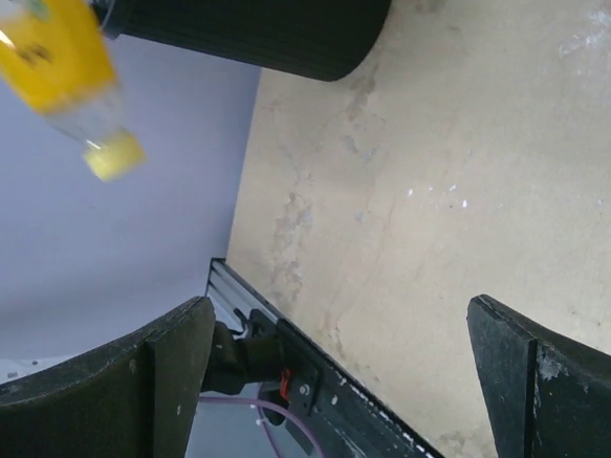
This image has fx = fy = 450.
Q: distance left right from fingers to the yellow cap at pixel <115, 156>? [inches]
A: left by 5.1 inches
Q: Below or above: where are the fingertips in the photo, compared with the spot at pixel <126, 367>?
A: above
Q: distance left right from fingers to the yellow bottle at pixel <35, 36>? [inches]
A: left by 6.2 inches
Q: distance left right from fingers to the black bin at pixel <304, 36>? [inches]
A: left by 1.6 inches
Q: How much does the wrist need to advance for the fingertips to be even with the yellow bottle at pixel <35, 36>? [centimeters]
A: around 14.9 centimeters
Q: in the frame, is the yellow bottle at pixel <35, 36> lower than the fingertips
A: no
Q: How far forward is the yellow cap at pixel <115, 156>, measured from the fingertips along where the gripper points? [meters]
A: around 0.123 meters
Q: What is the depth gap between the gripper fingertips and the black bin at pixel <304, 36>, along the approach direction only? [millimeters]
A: around 404 millimeters
